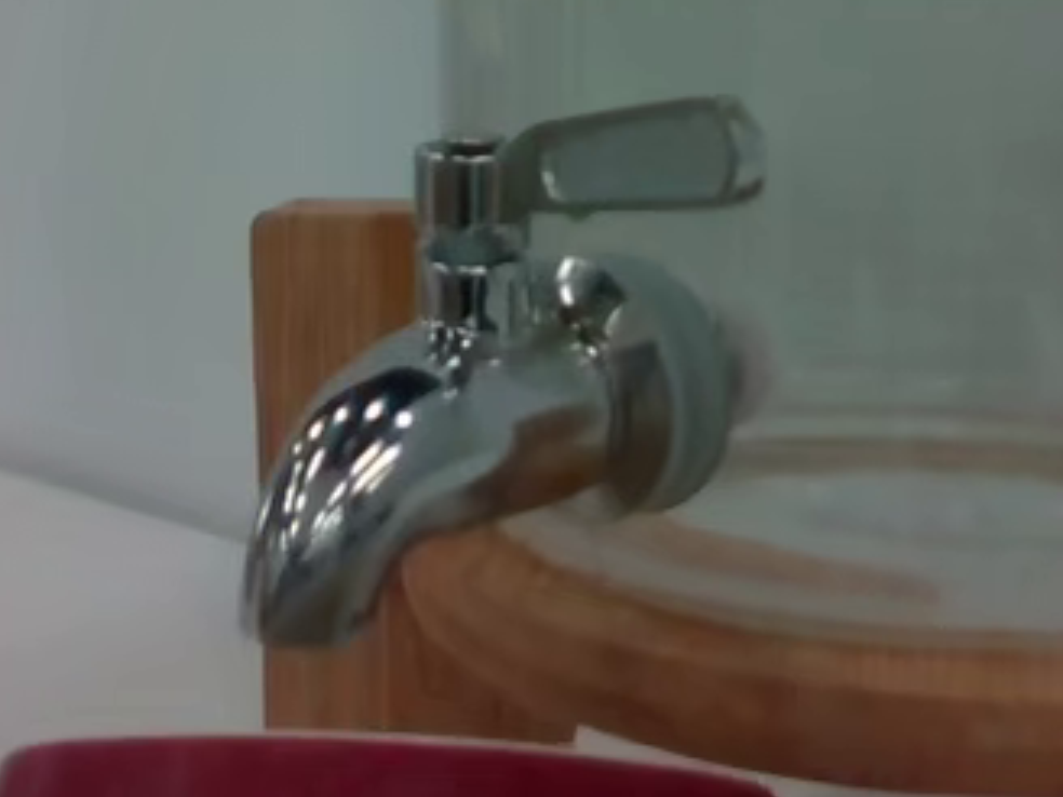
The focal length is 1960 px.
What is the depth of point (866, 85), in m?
0.228
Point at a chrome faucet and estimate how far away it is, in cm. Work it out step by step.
Location: (465, 432)
Endpoints: (404, 327), (715, 473)
Span in pixels = √((715 − 404)² + (473 − 327)²) = 344 px
Actual span ≈ 4.1 cm
Distance = focal length × actual span ÷ span in pixels = 1960 × 4.1 ÷ 344 = 23.4 cm
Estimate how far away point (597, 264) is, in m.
0.236
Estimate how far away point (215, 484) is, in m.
0.602
